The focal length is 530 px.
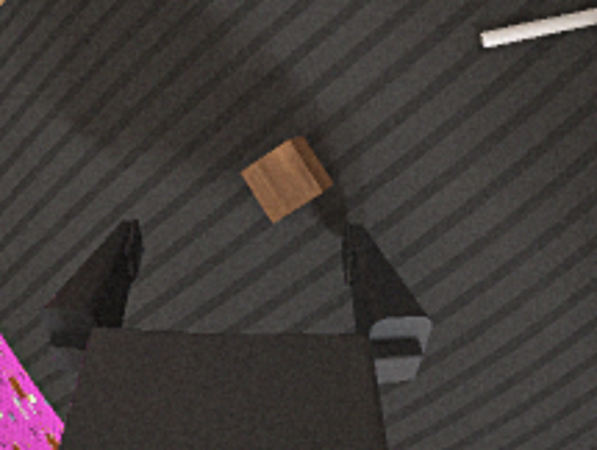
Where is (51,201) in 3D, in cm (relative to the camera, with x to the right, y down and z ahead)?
(-10.7, -0.7, 21.6)

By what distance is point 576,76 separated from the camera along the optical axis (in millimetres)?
158

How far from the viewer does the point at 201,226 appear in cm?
20.0

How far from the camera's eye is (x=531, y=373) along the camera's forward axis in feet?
0.598

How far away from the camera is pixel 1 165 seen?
22.0 cm

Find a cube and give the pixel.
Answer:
[287, 179]

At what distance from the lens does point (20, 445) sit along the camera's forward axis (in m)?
1.344

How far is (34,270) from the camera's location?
0.743 feet

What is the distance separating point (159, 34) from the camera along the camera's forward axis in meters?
0.189

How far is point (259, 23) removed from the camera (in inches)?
7.04
